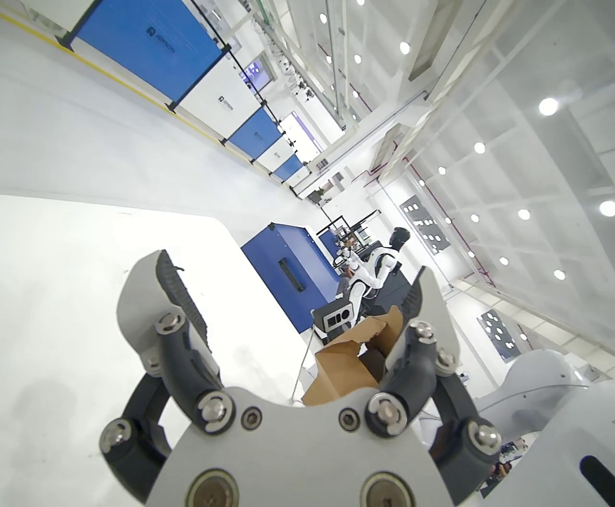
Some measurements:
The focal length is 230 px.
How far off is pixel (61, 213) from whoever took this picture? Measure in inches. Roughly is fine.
13 in
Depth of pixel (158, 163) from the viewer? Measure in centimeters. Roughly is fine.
200 cm
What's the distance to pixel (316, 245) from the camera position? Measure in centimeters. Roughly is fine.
143 cm
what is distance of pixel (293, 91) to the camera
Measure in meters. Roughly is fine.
5.98 m
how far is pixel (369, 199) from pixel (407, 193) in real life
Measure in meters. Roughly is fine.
1.19 m
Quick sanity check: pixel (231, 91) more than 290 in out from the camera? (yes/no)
no
